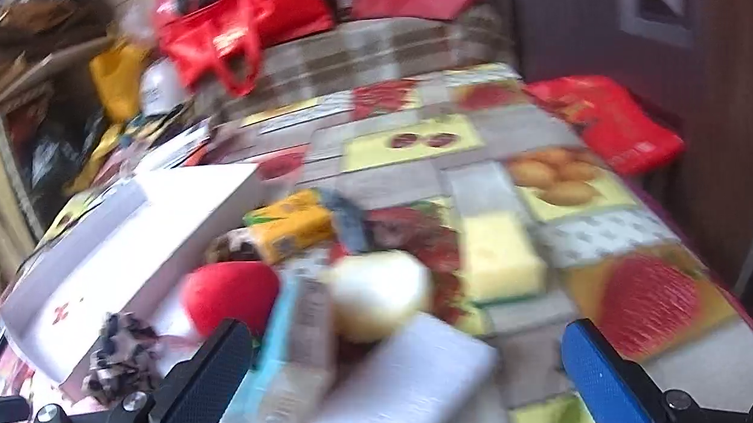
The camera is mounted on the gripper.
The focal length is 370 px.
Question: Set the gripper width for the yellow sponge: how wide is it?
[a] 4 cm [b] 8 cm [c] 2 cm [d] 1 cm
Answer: a

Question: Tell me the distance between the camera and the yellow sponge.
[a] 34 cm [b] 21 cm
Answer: b

